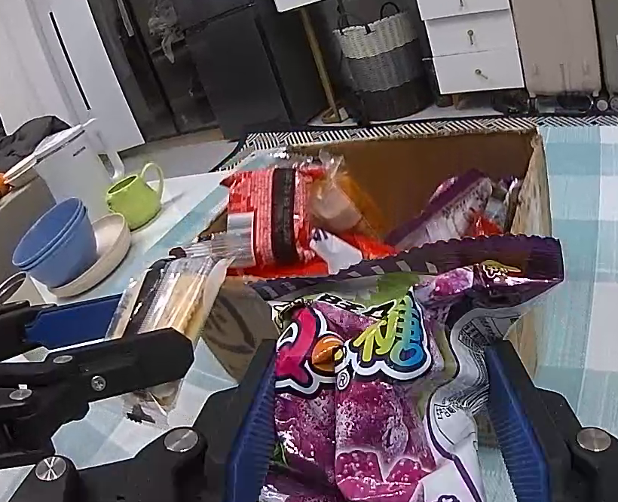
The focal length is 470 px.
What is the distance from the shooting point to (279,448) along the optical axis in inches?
4.36

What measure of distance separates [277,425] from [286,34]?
2.706 meters

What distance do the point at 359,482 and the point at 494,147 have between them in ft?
0.886

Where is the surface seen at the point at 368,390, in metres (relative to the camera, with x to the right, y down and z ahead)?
(0.014, 0.033, 0.106)

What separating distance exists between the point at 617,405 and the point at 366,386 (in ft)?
0.706

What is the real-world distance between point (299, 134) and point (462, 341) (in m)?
2.616

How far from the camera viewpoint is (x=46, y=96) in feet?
11.309

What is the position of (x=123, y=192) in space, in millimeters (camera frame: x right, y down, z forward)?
(-417, -125, 967)

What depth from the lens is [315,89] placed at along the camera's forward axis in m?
2.742

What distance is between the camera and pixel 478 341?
0.108 meters

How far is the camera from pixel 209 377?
375 millimetres

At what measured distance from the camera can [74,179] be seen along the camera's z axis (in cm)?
104.9

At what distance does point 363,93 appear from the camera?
7.472 feet

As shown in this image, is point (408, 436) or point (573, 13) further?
point (573, 13)

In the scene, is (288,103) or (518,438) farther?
(288,103)

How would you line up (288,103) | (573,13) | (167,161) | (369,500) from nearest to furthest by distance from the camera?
1. (369,500)
2. (573,13)
3. (288,103)
4. (167,161)

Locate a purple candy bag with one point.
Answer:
(380, 395)

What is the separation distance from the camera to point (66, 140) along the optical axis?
1.019m
